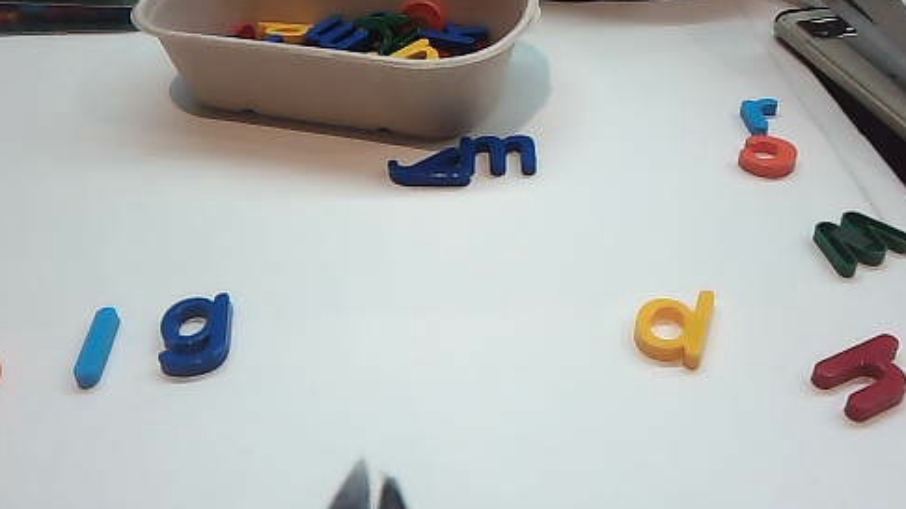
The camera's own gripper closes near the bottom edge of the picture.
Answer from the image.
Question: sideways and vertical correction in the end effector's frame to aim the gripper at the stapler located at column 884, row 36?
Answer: 7.8in right, 2.7in down

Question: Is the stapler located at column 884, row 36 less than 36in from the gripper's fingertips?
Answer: Yes

